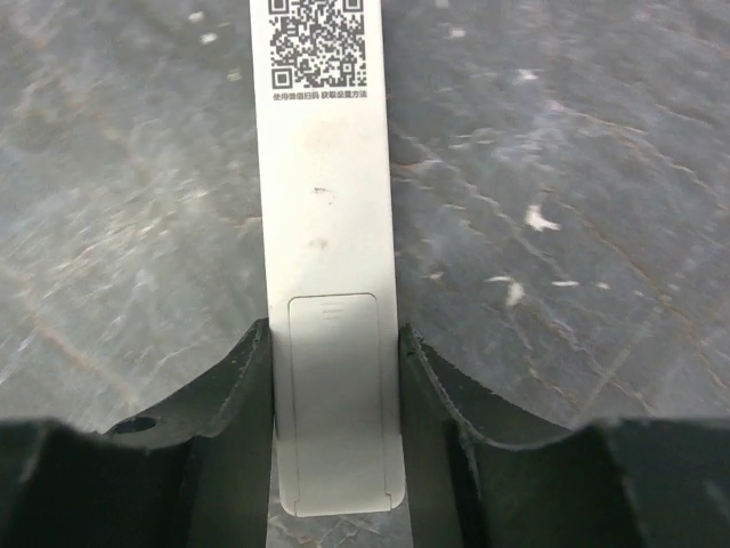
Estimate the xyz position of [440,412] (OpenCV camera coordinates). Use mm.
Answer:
(12, 23, 82)

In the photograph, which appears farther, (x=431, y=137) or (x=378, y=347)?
(x=431, y=137)

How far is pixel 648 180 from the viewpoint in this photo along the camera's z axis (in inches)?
6.51

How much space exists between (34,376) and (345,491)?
10.0 cm

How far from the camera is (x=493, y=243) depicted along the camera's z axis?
0.160 m

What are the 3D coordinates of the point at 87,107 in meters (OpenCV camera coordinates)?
(-0.084, -0.050, 0.144)

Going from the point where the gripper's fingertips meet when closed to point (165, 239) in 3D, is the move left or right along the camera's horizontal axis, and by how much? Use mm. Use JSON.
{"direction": "left", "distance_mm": 53}

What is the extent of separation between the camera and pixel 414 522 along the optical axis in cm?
10.8

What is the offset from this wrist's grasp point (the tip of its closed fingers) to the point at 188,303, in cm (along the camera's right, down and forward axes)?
(-4.7, -0.8, 0.1)

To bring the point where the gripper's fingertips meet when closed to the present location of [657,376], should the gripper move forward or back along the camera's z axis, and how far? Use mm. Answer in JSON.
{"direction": "forward", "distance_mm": 19}

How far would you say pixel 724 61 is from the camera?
167 mm

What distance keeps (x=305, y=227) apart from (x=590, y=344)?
103mm

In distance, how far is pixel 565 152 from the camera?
0.531 feet

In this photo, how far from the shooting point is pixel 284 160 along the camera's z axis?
0.130 m

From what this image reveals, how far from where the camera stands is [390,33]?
0.505 ft

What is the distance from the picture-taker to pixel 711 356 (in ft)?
0.558

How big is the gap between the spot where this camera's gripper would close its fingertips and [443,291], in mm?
36

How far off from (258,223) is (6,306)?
8.0 centimetres

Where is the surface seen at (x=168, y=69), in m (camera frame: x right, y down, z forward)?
(-0.060, -0.062, 0.147)

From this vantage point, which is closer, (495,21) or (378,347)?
(378,347)

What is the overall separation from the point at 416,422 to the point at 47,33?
15.2cm

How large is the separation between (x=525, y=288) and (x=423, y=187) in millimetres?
46

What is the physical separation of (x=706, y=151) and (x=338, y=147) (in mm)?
126

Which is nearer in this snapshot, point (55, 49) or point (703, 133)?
point (55, 49)

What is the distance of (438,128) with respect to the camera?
15.7cm
